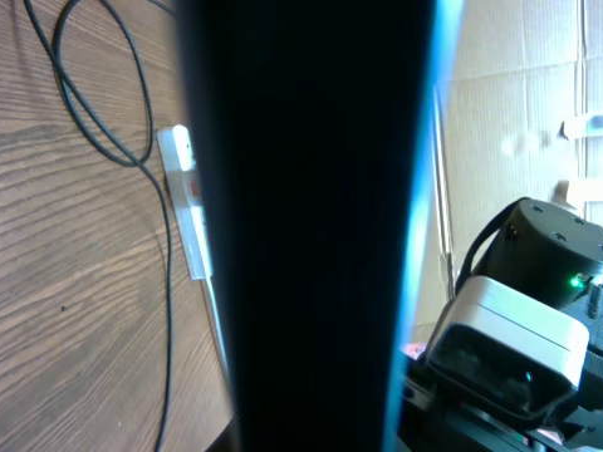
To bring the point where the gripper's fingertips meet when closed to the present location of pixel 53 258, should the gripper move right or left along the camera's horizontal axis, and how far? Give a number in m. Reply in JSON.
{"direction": "left", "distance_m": 0.191}

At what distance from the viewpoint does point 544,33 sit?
813 mm

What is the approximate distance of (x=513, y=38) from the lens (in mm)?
822

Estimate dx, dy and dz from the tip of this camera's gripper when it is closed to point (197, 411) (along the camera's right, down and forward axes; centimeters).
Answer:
(-13.4, 20.2, 42.6)

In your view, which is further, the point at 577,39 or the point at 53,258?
the point at 577,39

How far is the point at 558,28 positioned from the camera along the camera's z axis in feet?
2.651

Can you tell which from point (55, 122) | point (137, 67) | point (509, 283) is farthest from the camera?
point (137, 67)

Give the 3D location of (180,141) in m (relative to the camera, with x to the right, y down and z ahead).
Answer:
(-0.154, -0.108, 0.526)

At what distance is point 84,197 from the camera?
36.3 centimetres

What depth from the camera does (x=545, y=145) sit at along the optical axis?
0.866m

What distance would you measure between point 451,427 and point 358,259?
0.142m

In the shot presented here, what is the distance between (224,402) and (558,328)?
57.2 centimetres

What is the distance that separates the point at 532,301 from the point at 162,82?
541 mm

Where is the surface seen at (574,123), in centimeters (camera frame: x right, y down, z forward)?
(58.9, -22.0, 84.9)

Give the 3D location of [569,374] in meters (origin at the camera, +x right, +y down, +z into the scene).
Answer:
(0.082, 0.045, 0.120)

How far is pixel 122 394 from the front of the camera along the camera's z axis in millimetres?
374

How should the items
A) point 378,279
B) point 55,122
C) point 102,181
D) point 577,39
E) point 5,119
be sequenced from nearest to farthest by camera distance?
point 378,279
point 5,119
point 55,122
point 102,181
point 577,39

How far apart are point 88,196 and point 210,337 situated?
0.992ft

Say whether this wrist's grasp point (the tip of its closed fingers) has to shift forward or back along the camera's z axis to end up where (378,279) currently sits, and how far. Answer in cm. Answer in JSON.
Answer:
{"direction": "back", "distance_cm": 3.3}

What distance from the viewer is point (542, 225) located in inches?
7.91

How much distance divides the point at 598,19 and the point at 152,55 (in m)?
0.861

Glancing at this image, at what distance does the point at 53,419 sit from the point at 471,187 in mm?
859

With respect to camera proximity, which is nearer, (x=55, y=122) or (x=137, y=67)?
(x=55, y=122)

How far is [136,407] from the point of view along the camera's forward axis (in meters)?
0.391

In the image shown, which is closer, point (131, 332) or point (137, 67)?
point (131, 332)

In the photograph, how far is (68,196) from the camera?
0.341 meters

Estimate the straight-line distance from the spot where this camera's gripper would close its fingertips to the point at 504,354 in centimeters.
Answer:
7.4
